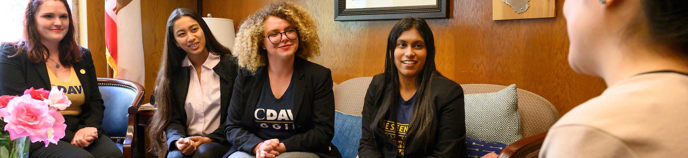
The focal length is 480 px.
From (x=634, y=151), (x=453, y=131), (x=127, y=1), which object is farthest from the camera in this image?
(x=127, y=1)

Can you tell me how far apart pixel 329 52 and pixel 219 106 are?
3.82 ft

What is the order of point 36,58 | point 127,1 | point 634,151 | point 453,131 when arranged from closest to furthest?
1. point 634,151
2. point 453,131
3. point 36,58
4. point 127,1

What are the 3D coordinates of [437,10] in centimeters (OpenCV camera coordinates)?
(54, -40, 277)

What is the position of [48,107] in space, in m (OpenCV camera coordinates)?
(-0.97, 0.09, 1.59)

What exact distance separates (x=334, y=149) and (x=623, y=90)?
1.70 metres

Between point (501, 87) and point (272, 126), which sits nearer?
point (272, 126)

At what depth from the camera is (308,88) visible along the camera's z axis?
2.09 m

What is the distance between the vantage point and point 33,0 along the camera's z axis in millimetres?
2395

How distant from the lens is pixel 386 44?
3.04m

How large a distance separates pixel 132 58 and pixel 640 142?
3390 millimetres

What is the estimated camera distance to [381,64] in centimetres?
306

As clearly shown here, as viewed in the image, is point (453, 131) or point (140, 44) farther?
point (140, 44)

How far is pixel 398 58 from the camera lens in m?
1.93

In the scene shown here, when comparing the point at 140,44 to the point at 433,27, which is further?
the point at 140,44

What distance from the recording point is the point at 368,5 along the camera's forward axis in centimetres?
304

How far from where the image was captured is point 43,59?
2436mm

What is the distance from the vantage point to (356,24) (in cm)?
315

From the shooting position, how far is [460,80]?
2.79 m

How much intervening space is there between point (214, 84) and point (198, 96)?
10 centimetres

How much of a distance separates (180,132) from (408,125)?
1077 millimetres

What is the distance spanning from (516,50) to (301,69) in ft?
3.95

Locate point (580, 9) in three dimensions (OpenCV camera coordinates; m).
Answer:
(0.29, -0.09, 0.60)
